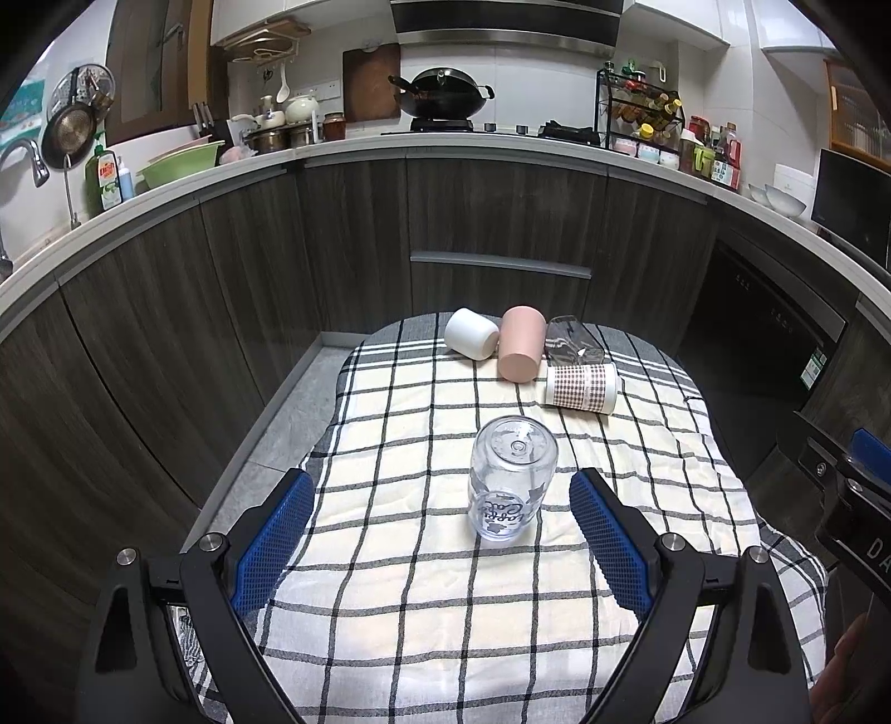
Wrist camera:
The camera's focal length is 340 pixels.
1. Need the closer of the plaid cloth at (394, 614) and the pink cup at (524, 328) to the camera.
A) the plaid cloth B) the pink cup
A) the plaid cloth
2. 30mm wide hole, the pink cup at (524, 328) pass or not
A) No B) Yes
A) No
